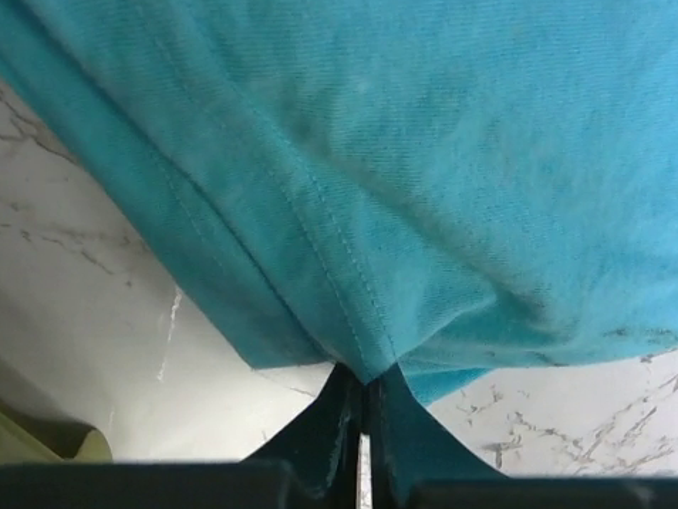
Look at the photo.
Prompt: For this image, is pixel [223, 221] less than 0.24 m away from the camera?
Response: yes

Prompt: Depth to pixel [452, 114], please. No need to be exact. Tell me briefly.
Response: 0.10 m.

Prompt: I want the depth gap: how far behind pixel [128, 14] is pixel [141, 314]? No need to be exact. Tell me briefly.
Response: 0.05 m, approximately.

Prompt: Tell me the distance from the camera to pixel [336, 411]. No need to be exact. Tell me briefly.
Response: 0.10 m.

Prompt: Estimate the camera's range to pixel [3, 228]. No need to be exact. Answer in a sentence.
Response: It's about 0.11 m away.

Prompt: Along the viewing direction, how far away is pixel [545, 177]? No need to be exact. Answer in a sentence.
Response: It's about 0.11 m away.

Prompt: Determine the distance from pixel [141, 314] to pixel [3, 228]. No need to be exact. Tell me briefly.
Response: Roughly 0.03 m.

